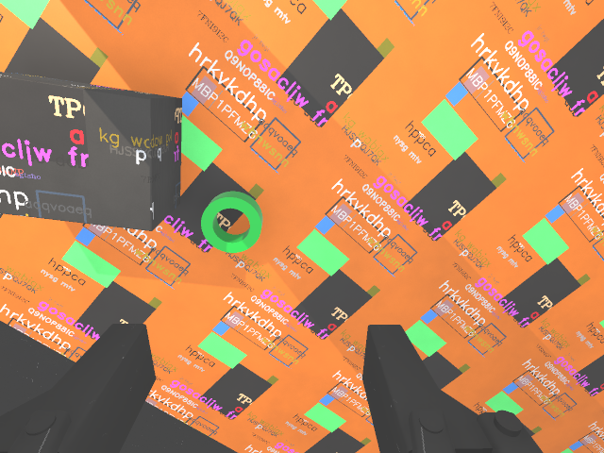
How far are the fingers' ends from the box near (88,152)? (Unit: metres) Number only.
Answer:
0.188
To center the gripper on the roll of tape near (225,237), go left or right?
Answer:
left
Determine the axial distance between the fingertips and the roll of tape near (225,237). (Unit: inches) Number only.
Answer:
7.7
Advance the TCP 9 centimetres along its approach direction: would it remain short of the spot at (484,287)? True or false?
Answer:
True.
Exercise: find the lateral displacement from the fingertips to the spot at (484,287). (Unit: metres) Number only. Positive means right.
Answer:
0.206
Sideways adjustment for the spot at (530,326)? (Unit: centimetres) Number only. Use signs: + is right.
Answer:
26.8
